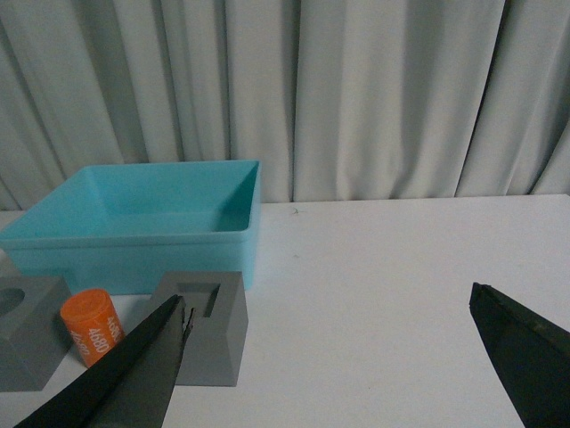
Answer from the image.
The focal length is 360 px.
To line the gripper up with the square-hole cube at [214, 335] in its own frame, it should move 0.07 m to the left and 0.19 m down.
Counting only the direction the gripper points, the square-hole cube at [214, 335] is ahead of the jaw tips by 0.15 m.
